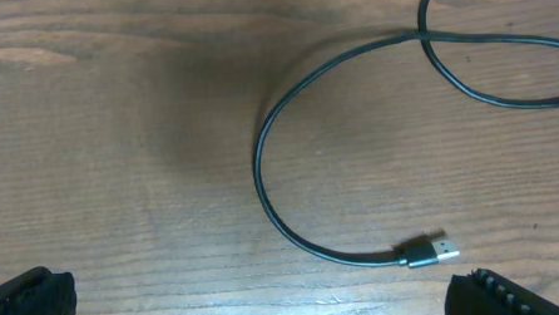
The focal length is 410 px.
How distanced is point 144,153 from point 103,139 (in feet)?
0.093

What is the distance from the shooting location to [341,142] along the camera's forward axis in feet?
0.859

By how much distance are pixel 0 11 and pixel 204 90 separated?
0.489 feet

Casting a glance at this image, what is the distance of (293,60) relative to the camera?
0.266 meters

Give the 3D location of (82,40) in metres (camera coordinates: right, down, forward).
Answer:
(-0.131, -0.077, 0.261)

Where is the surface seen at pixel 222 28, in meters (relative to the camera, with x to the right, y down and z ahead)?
(-0.038, -0.085, 0.266)

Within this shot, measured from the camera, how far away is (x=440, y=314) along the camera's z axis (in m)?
0.254

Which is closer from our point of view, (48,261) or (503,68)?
(48,261)

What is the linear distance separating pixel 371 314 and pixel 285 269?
0.194ft

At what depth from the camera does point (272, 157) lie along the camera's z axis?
25.9 centimetres

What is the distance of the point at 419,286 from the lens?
0.255m

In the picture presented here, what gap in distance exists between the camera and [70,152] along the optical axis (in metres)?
0.254

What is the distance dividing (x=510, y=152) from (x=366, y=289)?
127mm

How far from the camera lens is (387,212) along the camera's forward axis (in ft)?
0.848

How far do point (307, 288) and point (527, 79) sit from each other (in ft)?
0.644

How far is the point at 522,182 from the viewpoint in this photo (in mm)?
264

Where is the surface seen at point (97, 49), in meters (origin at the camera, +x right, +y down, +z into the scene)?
(-0.120, -0.071, 0.261)

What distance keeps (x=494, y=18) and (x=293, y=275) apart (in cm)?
21.4

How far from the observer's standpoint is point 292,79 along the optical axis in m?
0.264
